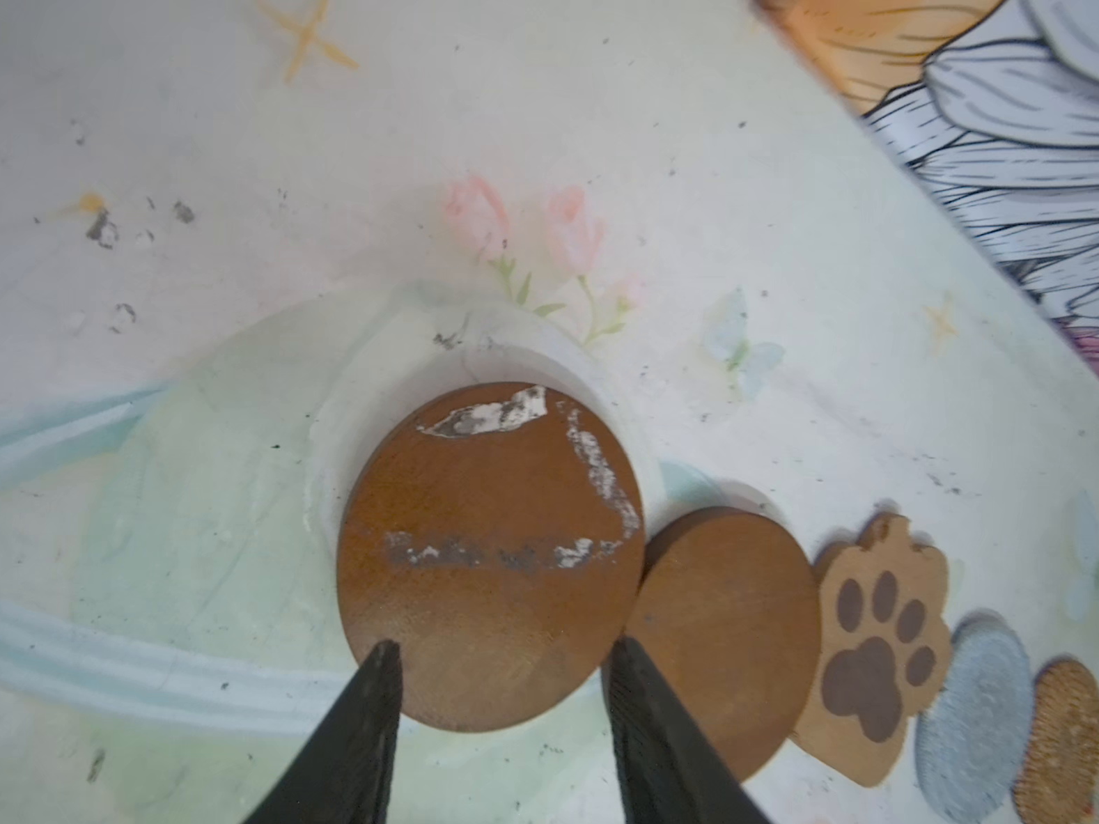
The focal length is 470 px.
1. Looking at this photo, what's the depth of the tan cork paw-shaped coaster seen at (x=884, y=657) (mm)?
about 240 millimetres
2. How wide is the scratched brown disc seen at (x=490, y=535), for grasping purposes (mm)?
about 108 millimetres
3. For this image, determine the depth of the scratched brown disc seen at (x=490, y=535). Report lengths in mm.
about 155 millimetres
